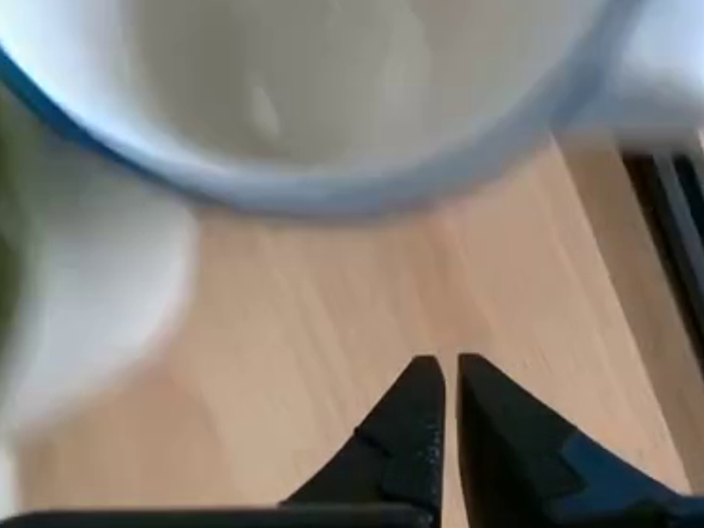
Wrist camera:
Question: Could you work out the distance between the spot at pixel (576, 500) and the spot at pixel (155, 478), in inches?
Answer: 6.0 inches

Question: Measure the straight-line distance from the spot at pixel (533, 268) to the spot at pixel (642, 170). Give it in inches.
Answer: 2.8 inches

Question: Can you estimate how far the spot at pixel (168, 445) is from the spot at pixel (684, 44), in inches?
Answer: 6.4 inches

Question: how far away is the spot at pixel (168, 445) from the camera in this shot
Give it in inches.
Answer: 7.1 inches

